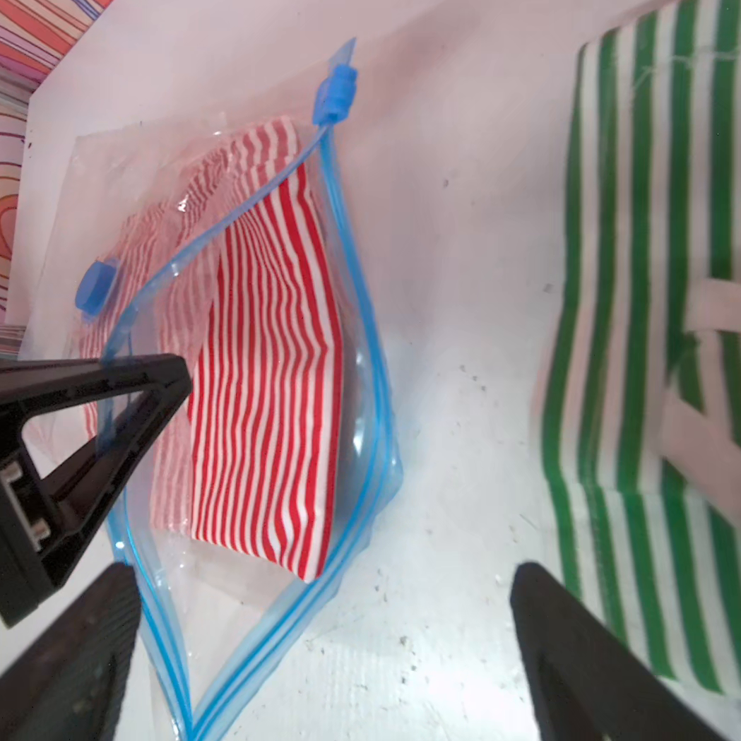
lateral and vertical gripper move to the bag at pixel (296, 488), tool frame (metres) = left by 0.015 / down by 0.081
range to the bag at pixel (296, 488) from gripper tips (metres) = 0.135
